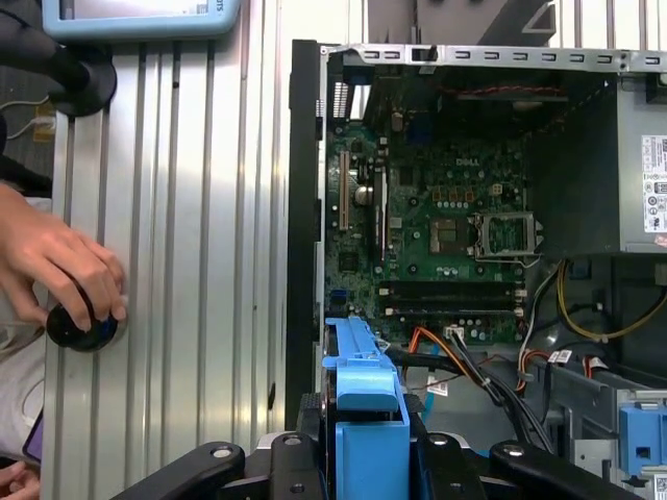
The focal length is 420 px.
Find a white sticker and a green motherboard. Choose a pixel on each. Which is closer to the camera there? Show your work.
White sticker: at (653, 145), depth ≈ 32.3 cm
Green motherboard: at (403, 270), depth ≈ 45.6 cm
Comparison: 32.3 < 45.6
Answer: white sticker
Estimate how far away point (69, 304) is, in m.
0.391
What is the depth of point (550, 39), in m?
0.493
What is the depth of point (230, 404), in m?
0.464
